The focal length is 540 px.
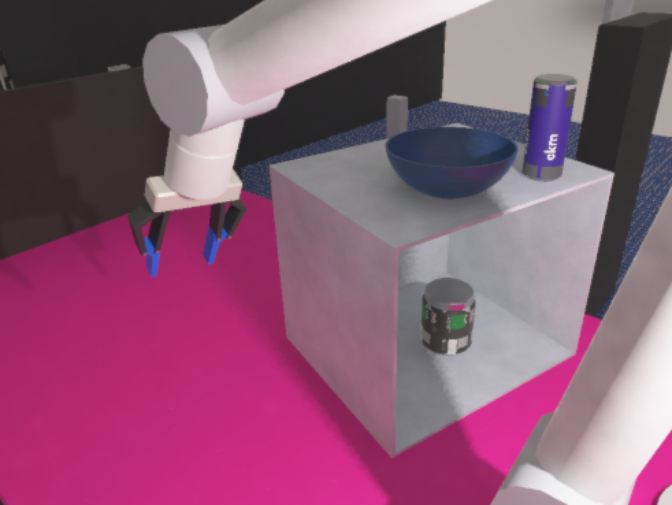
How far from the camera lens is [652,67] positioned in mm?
1831

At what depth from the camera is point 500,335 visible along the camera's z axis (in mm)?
946

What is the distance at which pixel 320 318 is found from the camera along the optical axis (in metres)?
0.81

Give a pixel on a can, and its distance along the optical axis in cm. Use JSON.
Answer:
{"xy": [549, 126], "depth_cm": 68.9}

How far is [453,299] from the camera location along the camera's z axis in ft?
2.85

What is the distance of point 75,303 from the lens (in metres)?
1.10

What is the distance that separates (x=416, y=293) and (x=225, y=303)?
380mm

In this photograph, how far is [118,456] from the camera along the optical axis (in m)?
0.76

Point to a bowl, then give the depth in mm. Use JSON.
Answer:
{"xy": [450, 153], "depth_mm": 767}

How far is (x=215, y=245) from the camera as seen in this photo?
0.71m

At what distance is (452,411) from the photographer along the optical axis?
0.80 meters

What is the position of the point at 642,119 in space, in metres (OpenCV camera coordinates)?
(1.119, -0.484, 1.943)

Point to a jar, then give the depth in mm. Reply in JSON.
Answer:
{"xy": [448, 316], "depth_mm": 863}

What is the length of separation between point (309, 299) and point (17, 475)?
45.6cm

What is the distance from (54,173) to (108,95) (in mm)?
230

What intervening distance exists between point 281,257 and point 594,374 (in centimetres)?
58.8

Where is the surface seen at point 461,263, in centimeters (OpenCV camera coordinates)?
(25.3, 2.2, 108.6)
